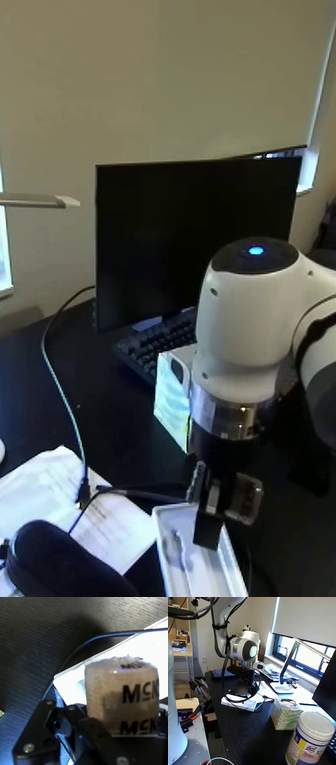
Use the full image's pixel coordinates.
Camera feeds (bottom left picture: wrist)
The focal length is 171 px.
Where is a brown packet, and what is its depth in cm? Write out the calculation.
Location: (117, 695)
Edge pixels: (86, 697), (159, 695)
Size in the image = sqrt((159 - 86)**2 + (697 - 695)**2) = 73 px
Physical size ~ 5.0 cm
Distance from the camera = focal length * physical size / size in the image = 171 * 5.0 / 73 = 11.7 cm
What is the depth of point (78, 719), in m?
0.106
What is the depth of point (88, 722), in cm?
9.9
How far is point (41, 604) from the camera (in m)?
0.217
